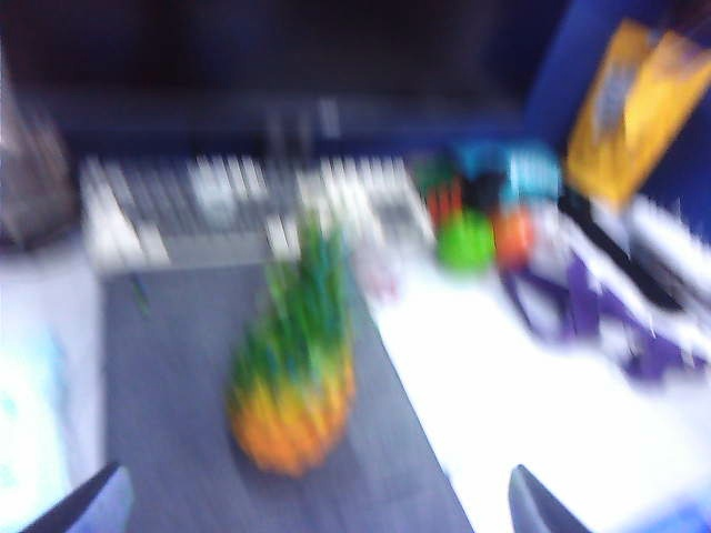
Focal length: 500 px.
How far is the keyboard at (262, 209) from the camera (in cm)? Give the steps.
Physical size ~ 43.5 cm
Edge pixels: (84, 214), (422, 206)
Size in pixels = sqrt((422 - 84)**2 + (214 - 206)**2) = 338 px
Depth = focal length * physical size / size in pixels = 500 * 43.5 / 338 = 64.3 cm
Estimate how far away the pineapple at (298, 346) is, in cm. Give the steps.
Physical size ~ 8.5 cm
Edge pixels: (246, 333), (351, 360)
Size in pixels = sqrt((351 - 246)**2 + (360 - 333)**2) = 108 px
Depth = focal length * physical size / size in pixels = 500 * 8.5 / 108 = 39.4 cm
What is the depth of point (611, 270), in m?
0.718
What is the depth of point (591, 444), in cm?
55.0
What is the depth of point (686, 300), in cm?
71.4
